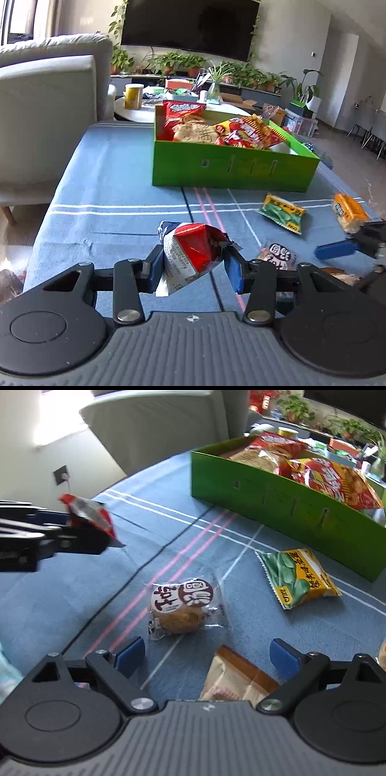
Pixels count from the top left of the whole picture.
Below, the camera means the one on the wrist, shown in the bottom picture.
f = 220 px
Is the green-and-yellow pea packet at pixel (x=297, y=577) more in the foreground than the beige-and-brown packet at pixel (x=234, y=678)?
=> No
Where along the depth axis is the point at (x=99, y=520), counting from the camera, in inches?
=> 5.8 in
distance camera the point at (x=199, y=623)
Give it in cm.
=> 15.5 cm
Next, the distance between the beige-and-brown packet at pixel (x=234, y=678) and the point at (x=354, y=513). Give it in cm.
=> 19.4 cm
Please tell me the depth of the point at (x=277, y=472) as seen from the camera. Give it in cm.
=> 24.5 cm
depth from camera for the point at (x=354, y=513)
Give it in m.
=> 0.170 m
